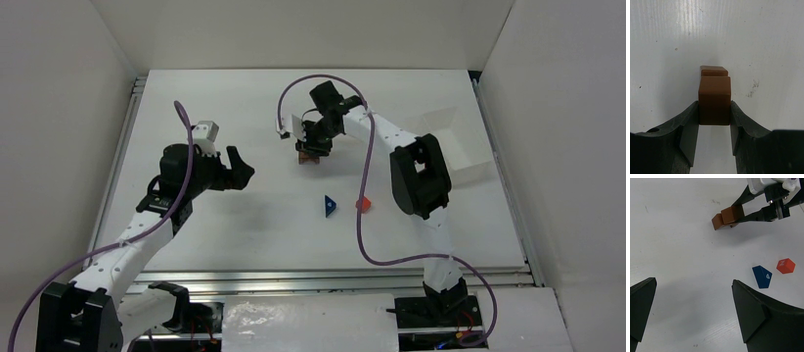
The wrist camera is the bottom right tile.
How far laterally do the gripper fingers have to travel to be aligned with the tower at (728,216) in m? 0.068 m right
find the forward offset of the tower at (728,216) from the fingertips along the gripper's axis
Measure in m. 0.197 m
